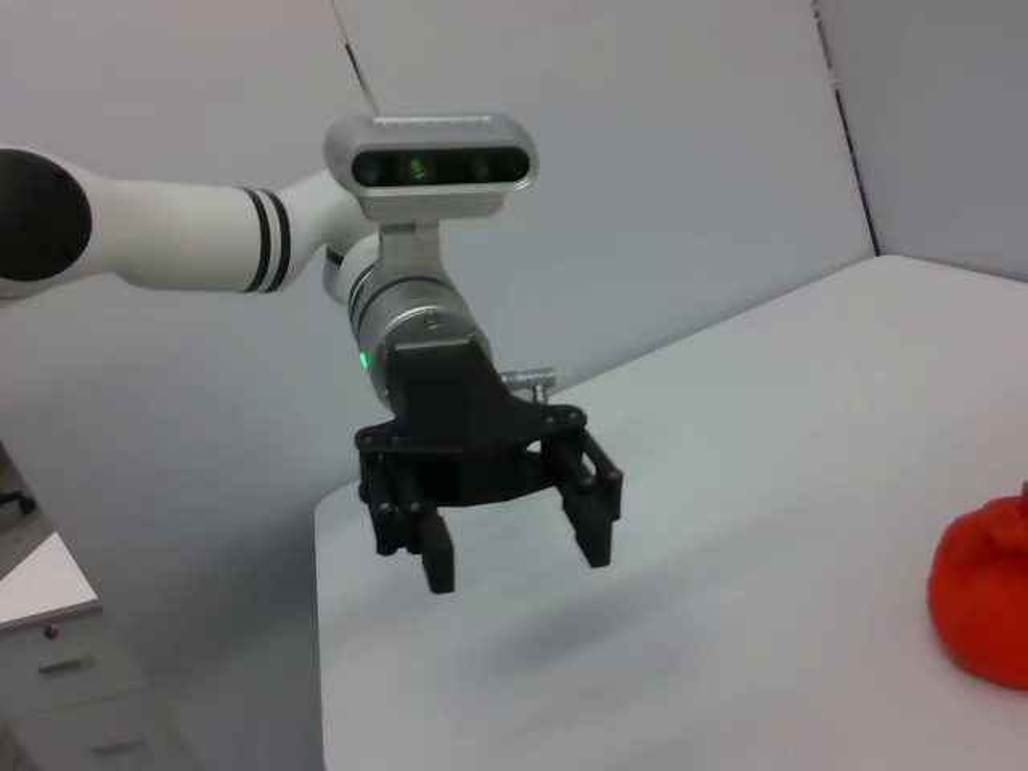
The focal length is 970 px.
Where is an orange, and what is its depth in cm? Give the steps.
Location: (983, 596)
Endpoints: (977, 509), (977, 675)
Size in pixels = 675 - 509 = 166 px
Real size ≈ 6.9 cm
Depth = focal length · real size / size in pixels = 970 · 6.9 / 166 = 40.3 cm
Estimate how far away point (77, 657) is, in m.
1.486
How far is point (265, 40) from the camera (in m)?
0.781
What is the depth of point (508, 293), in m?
0.886
